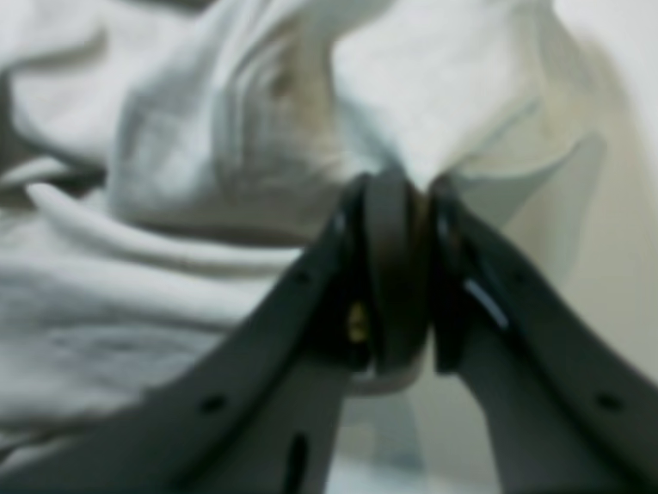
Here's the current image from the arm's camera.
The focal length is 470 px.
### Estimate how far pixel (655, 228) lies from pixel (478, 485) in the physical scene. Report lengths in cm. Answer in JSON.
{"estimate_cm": 11.8}

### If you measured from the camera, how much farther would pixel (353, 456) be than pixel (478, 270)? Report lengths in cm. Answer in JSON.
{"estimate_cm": 11.8}

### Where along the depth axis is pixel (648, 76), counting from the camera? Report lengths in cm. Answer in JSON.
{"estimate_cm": 15.6}

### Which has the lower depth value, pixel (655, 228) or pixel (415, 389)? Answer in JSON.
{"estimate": "pixel (655, 228)"}

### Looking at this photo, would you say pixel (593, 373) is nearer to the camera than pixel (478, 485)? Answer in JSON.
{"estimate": true}

